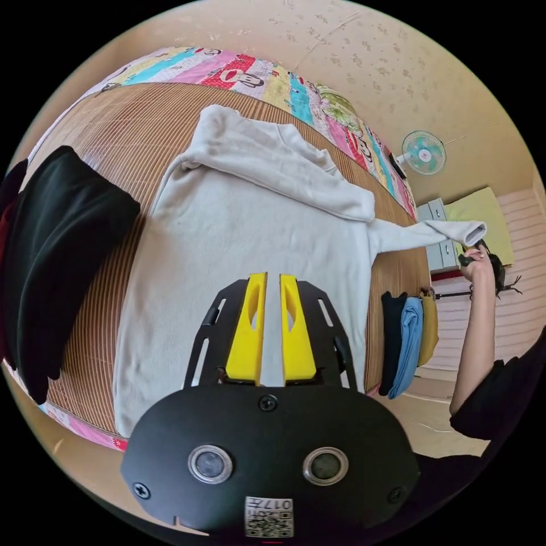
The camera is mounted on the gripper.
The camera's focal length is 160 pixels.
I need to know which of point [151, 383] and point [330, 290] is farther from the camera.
point [330, 290]
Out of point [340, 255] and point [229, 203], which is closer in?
point [229, 203]
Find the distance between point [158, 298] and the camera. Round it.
about 17 centimetres
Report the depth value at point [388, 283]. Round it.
about 46 centimetres
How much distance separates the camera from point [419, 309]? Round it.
about 33 centimetres
